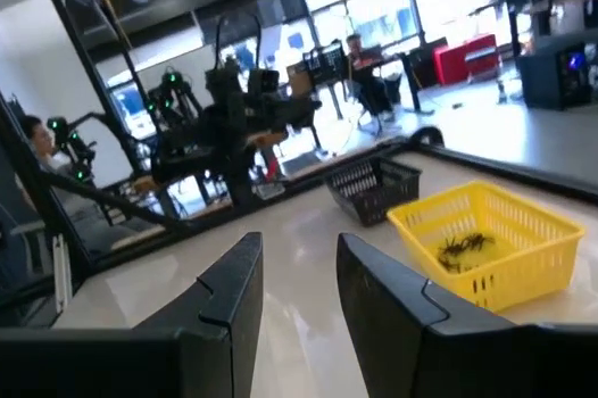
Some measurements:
How far away from the fingertips is the yellow basket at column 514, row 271 in mm? Leave out the unit.
Answer: 262
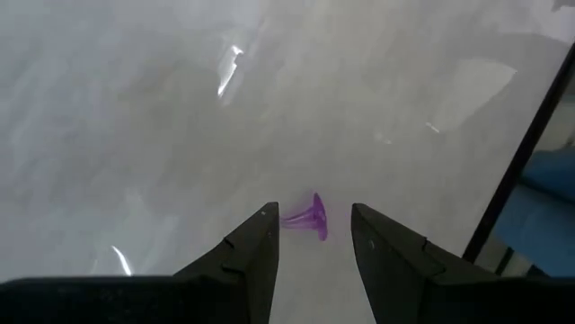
How far away from the fingertips is the small purple decoration in mm? Leave out the unit.
Answer: 40
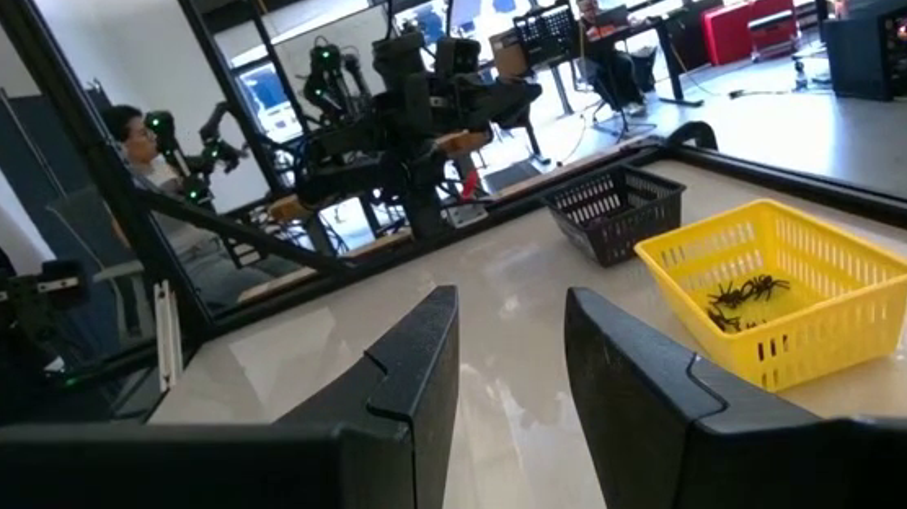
How far away from the fingertips is the yellow basket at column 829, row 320 in mm? Leave out the unit.
Answer: 261
